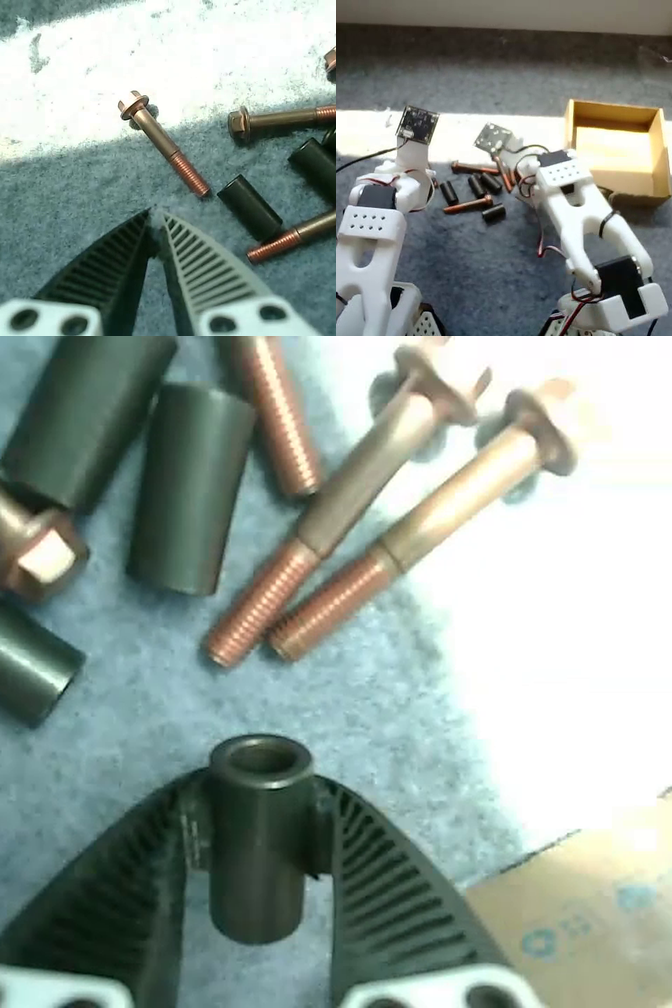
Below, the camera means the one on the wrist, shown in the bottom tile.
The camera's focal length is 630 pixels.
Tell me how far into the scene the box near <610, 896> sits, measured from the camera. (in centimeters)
13.5

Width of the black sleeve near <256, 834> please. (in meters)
0.018

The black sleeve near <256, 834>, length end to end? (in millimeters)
39

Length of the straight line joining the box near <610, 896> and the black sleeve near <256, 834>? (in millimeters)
80

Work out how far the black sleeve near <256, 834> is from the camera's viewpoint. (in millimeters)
111

